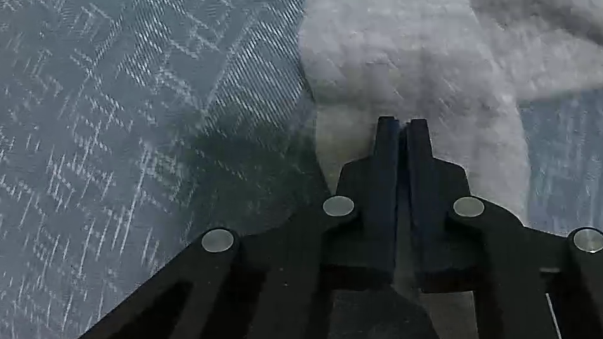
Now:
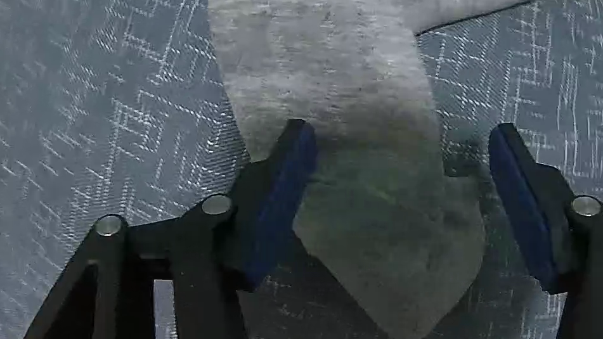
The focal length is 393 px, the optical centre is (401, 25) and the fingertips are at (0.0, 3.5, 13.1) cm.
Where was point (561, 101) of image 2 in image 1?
[583, 193]
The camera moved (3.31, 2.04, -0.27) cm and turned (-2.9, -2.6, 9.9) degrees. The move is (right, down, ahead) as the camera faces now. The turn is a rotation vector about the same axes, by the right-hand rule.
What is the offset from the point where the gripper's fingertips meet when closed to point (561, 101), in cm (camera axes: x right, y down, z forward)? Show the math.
Match in image 1: (583, 193)
Lens distortion: too large to triangulate
Estimated depth ≈ 15.4 cm
Right of the camera ≈ 6.8 cm
Down from the camera ≈ 3.2 cm
Offset = (right, down, depth) - fingertips = (6.8, 3.2, 15.4) - (0.0, 3.5, 13.1) = (6.8, -0.3, 2.3) cm
Between the fingers? no
